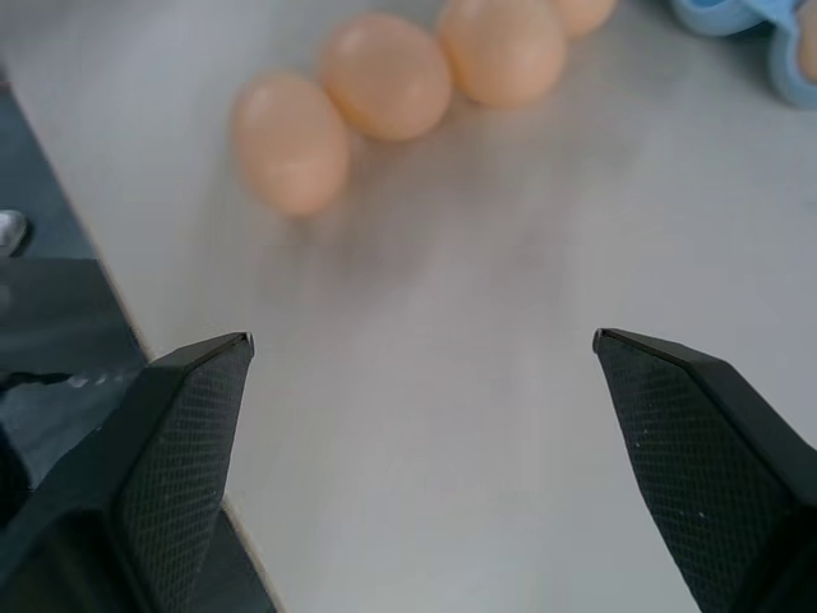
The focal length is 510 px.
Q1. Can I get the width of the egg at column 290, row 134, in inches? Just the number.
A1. 1.5

